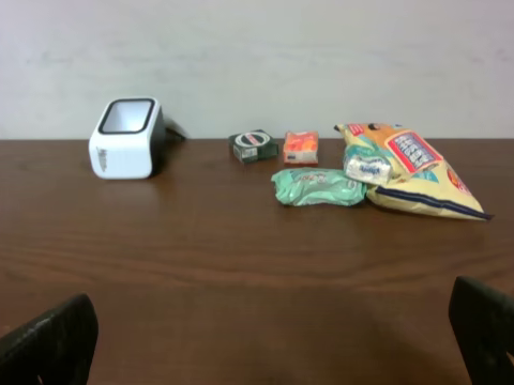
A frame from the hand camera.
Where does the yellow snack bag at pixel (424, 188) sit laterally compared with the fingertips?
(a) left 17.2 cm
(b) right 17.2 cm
b
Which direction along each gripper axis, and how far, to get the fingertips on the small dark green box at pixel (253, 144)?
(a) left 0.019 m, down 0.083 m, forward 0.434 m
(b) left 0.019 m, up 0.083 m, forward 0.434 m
a
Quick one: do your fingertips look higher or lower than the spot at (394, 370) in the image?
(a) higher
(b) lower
a
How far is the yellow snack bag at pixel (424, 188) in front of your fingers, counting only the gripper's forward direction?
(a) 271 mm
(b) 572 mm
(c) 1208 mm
a
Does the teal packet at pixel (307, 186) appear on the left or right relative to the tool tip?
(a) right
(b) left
a
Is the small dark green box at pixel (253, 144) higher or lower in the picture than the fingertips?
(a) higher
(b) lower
a
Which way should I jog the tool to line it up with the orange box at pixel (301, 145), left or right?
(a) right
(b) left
a
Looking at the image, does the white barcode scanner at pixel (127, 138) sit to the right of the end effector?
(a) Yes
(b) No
b
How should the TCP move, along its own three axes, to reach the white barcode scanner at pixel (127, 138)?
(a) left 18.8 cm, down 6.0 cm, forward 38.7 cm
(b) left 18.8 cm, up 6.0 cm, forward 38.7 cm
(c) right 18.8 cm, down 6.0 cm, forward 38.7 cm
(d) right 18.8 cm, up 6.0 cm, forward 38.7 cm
a
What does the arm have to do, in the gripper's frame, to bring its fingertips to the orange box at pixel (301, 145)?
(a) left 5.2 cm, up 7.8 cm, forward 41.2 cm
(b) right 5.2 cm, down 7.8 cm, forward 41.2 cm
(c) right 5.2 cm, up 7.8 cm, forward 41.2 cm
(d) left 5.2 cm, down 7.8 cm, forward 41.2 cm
b
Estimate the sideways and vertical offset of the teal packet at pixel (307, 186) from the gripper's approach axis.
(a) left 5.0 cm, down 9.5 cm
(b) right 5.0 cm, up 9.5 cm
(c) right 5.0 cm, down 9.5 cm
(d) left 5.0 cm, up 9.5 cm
c
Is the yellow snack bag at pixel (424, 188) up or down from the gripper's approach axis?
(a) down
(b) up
a
